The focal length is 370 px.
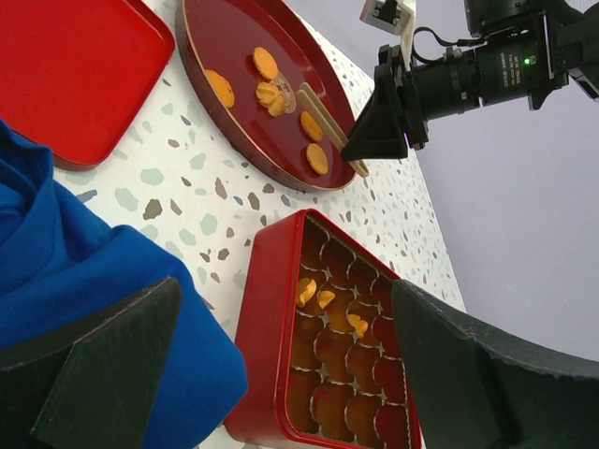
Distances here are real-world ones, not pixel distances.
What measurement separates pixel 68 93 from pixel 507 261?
791mm

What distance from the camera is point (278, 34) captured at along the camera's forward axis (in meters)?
0.524

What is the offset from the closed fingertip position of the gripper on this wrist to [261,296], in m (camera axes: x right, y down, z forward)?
(-0.027, 0.031, 0.141)

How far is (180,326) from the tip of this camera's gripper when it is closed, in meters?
0.059

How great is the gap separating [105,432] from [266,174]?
31.7cm

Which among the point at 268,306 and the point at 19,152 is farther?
the point at 268,306

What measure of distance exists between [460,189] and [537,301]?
0.283 meters

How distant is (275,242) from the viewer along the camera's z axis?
1.029ft

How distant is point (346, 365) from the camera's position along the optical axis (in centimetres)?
31.4

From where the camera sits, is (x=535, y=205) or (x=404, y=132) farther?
(x=535, y=205)

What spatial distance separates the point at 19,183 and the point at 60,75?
0.364 feet

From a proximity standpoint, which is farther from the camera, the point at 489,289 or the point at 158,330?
the point at 489,289

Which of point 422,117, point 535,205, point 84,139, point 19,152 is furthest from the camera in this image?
point 535,205

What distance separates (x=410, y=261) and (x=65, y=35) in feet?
1.752

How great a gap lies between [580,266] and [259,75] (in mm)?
673

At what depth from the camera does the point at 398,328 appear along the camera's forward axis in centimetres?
13.7

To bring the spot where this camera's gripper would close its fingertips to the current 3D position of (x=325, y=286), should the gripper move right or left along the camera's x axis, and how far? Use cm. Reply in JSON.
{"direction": "right", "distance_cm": 2.6}

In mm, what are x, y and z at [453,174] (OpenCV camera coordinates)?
(345, -124, 848)

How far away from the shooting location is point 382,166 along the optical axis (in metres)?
0.662

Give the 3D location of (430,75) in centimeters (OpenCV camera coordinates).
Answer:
(12.1, -14.8, 35.1)

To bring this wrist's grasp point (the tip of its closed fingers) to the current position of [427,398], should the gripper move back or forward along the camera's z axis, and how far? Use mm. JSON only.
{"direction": "back", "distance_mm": 41}

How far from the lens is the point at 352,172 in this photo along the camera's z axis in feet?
1.638

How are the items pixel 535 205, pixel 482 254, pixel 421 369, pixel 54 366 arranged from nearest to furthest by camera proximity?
1. pixel 54 366
2. pixel 421 369
3. pixel 535 205
4. pixel 482 254

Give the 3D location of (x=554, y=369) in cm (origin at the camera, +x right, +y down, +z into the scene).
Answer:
(4.2, 2.4, 6.1)

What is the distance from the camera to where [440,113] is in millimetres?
368

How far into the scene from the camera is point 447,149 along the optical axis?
0.865m

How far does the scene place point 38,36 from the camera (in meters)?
0.245
